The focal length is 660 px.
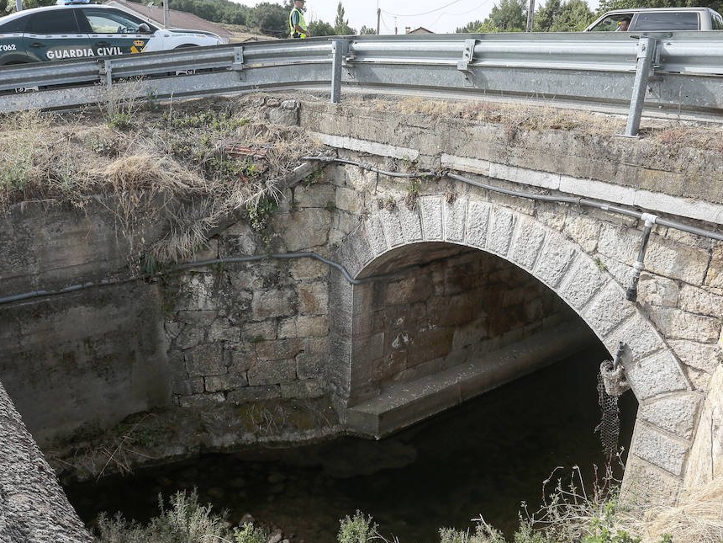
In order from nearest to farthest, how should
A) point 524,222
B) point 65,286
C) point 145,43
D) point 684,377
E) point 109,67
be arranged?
point 684,377 < point 524,222 < point 65,286 < point 109,67 < point 145,43

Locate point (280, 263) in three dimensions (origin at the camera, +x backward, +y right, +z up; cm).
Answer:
(-749, -93, 9)

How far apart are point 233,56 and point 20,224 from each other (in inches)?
133

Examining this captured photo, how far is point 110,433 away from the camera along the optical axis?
23.5 ft

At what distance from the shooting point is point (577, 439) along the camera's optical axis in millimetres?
8267

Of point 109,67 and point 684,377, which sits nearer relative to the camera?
point 684,377

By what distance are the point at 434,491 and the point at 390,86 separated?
430 centimetres

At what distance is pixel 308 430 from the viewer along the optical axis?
7.91 m

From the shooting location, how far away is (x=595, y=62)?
4939mm

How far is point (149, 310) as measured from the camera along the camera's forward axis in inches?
282

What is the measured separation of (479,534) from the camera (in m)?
5.13

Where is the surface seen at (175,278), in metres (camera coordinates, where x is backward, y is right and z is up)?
(-7.18, -2.05, -0.08)

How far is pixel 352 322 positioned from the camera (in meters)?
7.55

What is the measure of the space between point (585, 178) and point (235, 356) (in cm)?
445

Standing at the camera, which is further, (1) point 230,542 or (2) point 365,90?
(2) point 365,90

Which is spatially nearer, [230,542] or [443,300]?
[230,542]

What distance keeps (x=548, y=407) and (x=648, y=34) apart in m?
5.68

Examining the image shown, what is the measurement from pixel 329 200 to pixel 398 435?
302 centimetres

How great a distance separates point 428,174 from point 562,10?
29.1 metres

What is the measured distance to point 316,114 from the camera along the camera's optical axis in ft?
23.9

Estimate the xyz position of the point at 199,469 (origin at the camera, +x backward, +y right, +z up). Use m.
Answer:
(-7.25, -1.83, -2.23)

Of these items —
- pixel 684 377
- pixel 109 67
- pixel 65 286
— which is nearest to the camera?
pixel 684 377

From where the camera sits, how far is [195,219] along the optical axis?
7084 mm
